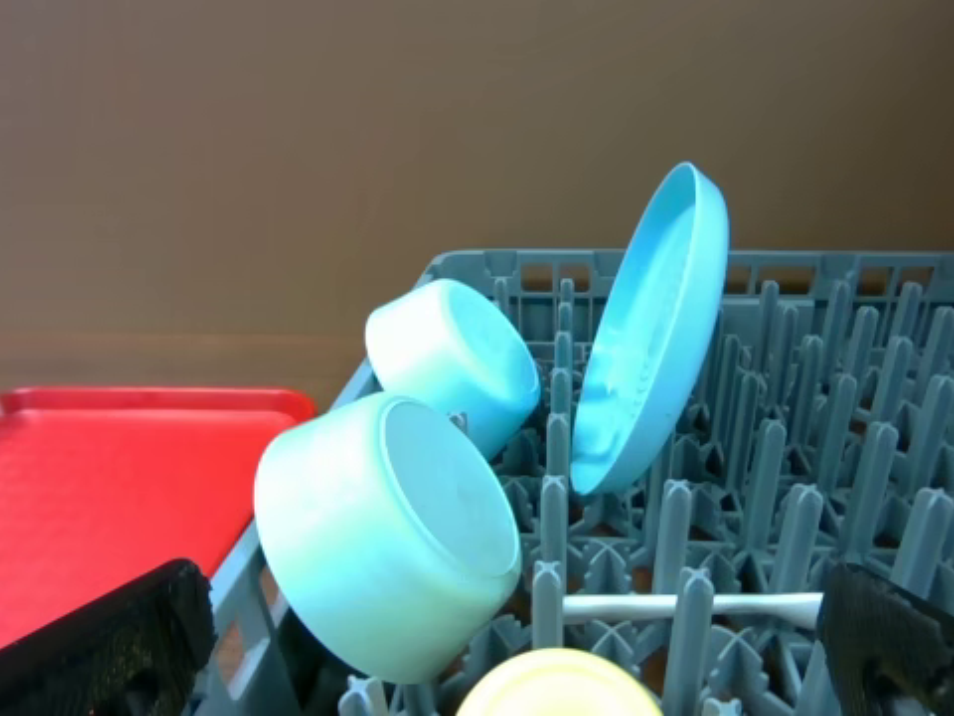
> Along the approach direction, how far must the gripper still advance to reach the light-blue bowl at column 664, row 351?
17.4 cm
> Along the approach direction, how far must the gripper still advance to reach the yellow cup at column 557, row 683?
5.5 cm
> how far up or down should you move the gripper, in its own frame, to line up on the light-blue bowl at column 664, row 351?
down: 3.8 cm
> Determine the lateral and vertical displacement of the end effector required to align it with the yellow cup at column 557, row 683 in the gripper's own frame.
right: 1.2 cm, then down: 8.8 cm
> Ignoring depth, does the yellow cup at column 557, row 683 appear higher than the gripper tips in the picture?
no
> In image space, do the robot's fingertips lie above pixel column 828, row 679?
yes
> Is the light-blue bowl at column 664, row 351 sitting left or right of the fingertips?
right
